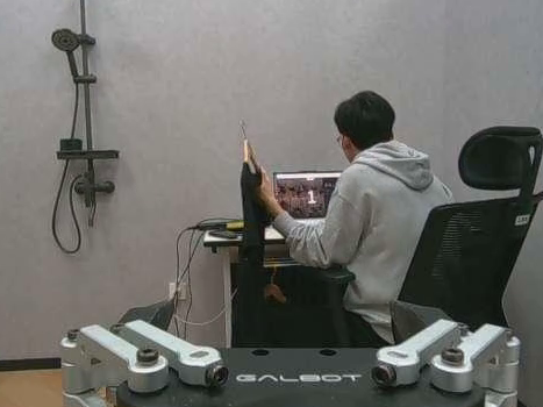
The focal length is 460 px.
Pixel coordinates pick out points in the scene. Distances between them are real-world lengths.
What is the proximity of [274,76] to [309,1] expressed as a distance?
41.8 cm

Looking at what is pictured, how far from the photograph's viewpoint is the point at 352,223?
140.2 cm

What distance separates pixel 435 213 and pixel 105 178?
5.651 feet

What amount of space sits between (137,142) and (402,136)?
1382 mm

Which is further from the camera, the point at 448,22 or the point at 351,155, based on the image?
the point at 448,22

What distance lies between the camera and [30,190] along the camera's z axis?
7.481ft

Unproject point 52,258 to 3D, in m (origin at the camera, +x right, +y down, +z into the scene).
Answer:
(-1.130, 0.285, 2.323)

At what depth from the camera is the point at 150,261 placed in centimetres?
237.4

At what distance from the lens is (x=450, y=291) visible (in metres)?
1.279

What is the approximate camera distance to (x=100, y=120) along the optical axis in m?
2.284

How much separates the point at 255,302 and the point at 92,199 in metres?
1.253

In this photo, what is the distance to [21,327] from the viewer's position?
2.339 meters

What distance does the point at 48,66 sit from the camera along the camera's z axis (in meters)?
2.234

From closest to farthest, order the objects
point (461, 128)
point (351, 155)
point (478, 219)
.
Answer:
point (478, 219) → point (351, 155) → point (461, 128)

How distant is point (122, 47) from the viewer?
226.2 centimetres

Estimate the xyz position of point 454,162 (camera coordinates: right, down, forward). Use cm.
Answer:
(93.0, -21.1, 233.8)

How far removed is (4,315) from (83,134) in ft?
3.394

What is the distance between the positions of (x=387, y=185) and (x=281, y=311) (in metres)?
0.800

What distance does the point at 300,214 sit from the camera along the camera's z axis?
2.133 meters

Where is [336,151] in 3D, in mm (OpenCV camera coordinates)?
(338, -271, 2384)

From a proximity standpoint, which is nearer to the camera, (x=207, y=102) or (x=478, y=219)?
(x=478, y=219)

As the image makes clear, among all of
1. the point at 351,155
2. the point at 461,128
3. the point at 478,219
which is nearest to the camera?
the point at 478,219
